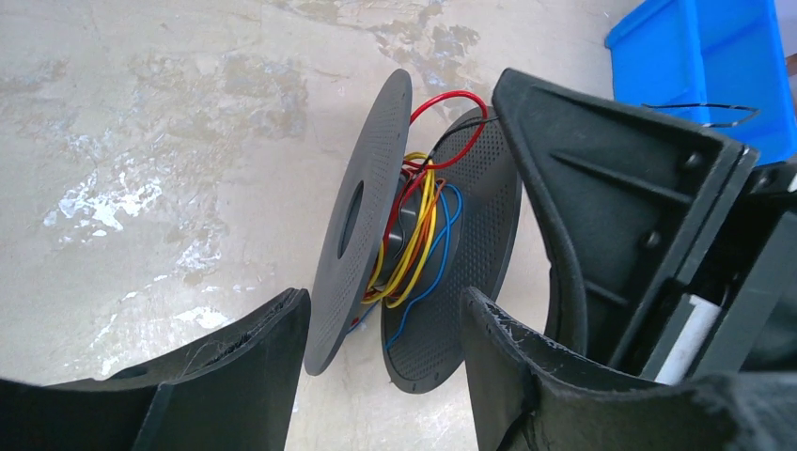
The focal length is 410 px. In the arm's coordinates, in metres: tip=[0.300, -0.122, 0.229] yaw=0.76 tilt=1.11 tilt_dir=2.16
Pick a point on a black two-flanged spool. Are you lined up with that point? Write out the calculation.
Black two-flanged spool: pixel (424, 352)
Where the gripper would land if lowered straight down: (360, 303)
Offset right in the image ≈ 0.056 m
Offset up in the image ≈ -0.024 m
Image right, in the arm's axes = (cos(yaw), sin(yaw)) = (cos(0.76), sin(0.76)) = (0.725, 0.689)
Image up, in the arm's axes = (-sin(yaw), cos(yaw)) = (-0.689, 0.725)
Move = offset right × image right + offset up × image up = 0.056 × (0.725, 0.689) + (-0.024) × (-0.689, 0.725) = (0.057, 0.021) m
New position = tip + move = (0.300, -0.122) + (0.057, 0.021) = (0.357, -0.101) m
Distance to move = √(0.057² + 0.021²) = 0.061 m
Lined up (within 0.02 m)? 0.061 ≥ 0.02, so no
